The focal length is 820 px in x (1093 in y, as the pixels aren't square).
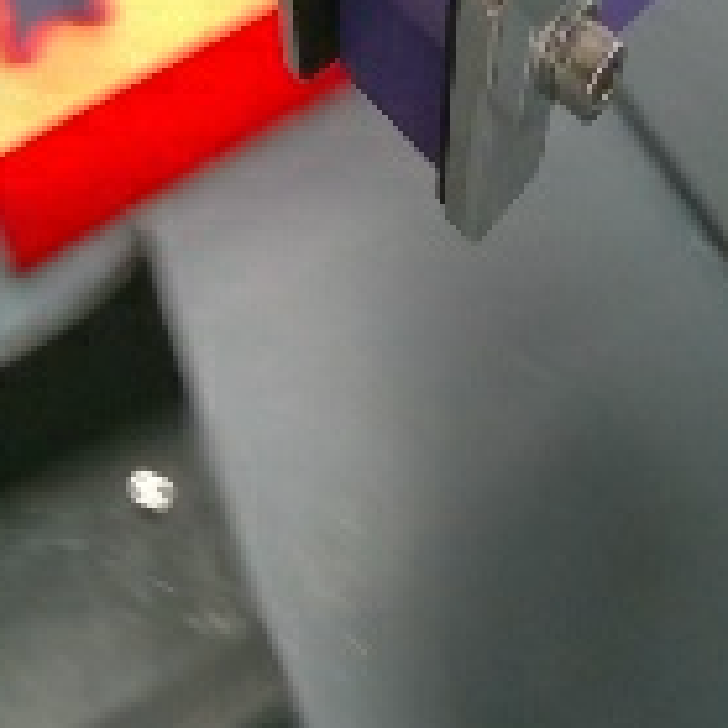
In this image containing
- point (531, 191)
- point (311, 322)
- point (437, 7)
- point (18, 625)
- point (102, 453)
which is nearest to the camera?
point (437, 7)

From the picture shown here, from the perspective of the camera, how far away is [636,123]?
35.6cm

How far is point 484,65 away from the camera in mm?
123

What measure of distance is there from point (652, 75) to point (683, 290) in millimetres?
77

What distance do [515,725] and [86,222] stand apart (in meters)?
0.219

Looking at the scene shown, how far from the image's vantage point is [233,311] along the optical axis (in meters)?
0.321

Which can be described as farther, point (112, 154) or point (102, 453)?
point (112, 154)

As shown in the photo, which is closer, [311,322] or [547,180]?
[311,322]

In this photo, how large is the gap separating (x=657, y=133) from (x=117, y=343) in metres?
0.230

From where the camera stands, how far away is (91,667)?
25.9 cm

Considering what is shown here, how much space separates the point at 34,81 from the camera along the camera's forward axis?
1.013 ft

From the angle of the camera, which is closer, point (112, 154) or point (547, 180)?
point (112, 154)

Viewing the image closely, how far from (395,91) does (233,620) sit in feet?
0.512

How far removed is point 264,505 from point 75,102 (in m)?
0.134

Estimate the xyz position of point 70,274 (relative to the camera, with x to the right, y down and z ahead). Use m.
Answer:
(-0.119, -0.028, 0.332)

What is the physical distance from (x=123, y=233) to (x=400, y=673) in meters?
0.177

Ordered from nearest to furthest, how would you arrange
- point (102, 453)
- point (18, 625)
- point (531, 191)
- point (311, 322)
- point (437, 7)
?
point (437, 7)
point (18, 625)
point (102, 453)
point (311, 322)
point (531, 191)

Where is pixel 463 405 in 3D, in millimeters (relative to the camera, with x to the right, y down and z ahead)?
(36, 11, 301)

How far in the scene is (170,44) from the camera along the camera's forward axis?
315 millimetres

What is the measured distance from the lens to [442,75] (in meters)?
0.139

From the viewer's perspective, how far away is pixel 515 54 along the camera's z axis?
0.120m

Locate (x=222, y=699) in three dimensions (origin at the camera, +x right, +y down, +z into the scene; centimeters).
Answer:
(-3.9, 6.8, 23.1)

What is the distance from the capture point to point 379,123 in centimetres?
36.2
